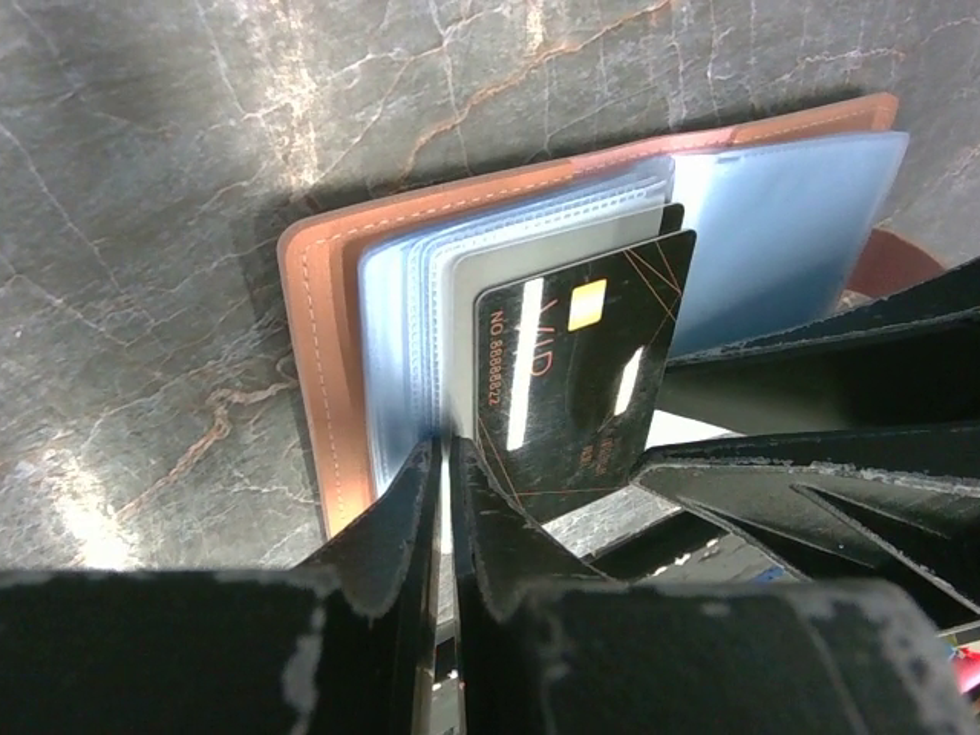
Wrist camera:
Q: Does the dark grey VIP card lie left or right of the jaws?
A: right
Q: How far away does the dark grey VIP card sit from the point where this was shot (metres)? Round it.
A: 0.14
